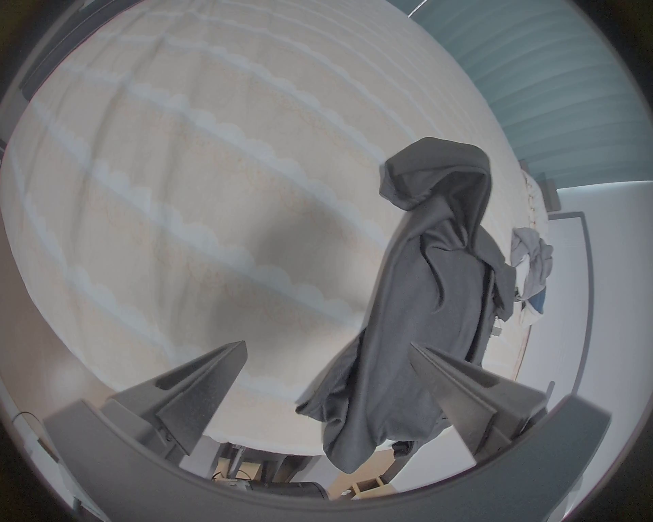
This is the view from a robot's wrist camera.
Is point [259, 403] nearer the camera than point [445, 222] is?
yep
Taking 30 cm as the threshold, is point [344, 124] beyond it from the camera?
nope
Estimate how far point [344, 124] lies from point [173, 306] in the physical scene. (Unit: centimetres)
20.7 cm
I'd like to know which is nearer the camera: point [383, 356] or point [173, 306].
point [173, 306]
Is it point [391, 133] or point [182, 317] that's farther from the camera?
point [391, 133]
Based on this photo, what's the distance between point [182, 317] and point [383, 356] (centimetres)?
16.9 cm
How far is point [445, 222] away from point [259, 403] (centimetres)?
24.2 cm
